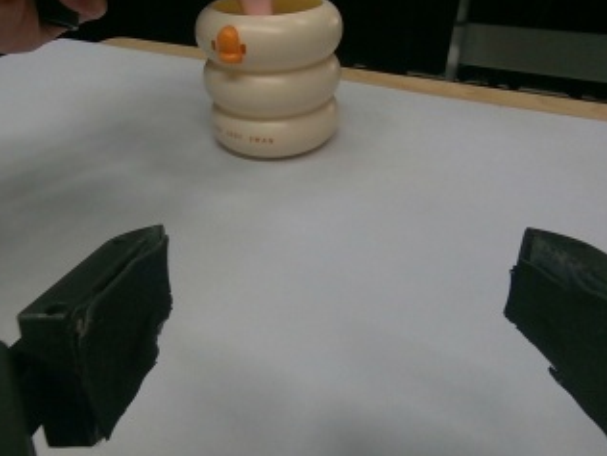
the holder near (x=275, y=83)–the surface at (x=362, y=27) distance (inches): 65.0
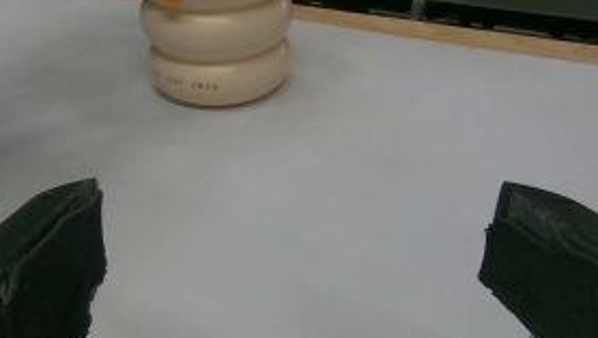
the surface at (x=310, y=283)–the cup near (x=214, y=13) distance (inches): 6.6
